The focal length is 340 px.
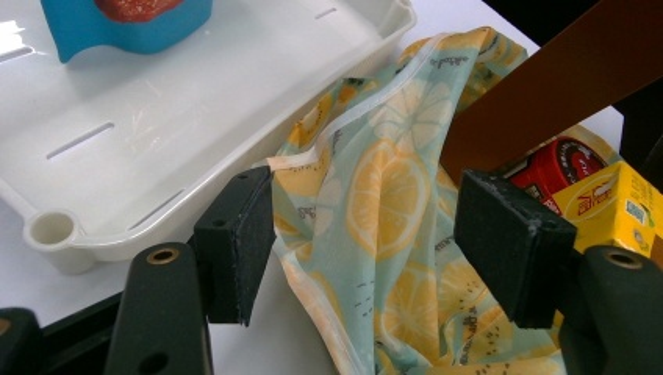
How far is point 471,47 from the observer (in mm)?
153

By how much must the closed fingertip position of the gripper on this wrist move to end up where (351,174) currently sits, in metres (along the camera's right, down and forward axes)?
(-0.002, -0.008, 0.029)

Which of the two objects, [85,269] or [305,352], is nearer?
[85,269]

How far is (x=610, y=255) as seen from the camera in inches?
2.63

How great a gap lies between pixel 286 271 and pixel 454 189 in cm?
17.7

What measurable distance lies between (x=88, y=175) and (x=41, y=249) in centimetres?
6.2

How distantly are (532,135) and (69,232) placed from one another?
247 mm

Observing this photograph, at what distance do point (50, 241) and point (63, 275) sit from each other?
3.2 centimetres

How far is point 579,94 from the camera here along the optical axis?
0.188 metres

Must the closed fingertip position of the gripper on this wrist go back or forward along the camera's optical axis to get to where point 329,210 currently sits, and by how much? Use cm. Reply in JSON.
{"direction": "forward", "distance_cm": 3.1}

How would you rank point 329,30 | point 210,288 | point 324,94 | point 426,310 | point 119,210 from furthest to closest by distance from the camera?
point 329,30
point 324,94
point 119,210
point 426,310
point 210,288

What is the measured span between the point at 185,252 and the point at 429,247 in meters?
0.100

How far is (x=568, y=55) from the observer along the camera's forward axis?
184mm

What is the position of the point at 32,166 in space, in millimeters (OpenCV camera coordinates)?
(-142, -10, 159)

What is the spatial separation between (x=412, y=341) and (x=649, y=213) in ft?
0.423

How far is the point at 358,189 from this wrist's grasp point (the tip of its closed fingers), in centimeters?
2.3

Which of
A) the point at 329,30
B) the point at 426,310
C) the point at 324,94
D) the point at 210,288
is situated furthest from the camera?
the point at 329,30

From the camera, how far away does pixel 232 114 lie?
0.218 meters

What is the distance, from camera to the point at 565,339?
69 mm

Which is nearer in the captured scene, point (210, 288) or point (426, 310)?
point (210, 288)

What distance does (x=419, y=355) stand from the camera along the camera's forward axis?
133 mm

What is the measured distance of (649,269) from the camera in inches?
2.49

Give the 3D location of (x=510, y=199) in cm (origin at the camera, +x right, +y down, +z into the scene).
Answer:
(4.3, 0.3, 8.1)

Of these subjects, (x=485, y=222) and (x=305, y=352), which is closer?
(x=485, y=222)

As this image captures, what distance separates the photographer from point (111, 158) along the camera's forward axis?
6.91 inches

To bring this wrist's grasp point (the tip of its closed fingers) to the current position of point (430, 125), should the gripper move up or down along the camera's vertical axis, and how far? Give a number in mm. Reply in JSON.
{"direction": "up", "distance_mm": 28}

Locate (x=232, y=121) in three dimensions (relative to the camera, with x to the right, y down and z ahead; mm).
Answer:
(-63, -42, 216)
